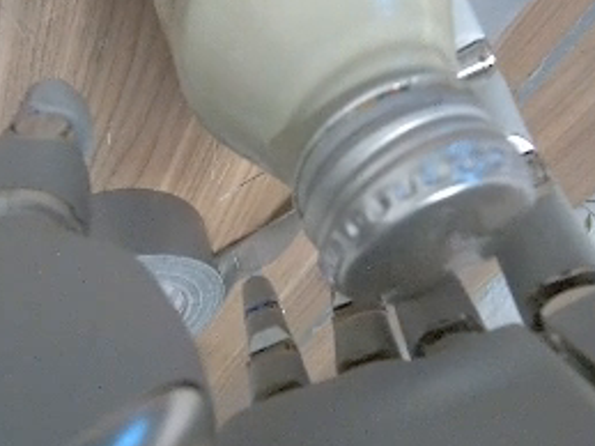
Operator: Pixel (74,37) and pixel (593,83): which is further from the camera?
Robot: pixel (593,83)
Operator: I need the actual distance from pixel (155,242) to pixel (74,37), not the on-screen one.
Robot: 11.8 centimetres
Operator: hey which is further back, pixel (550,155) or pixel (522,70)
Robot: pixel (550,155)
Operator: Say the depth of pixel (205,196).
Robot: 35.4 centimetres
Operator: Is pixel (155,242) or is pixel (240,210) the farther one from the camera?
Robot: pixel (240,210)
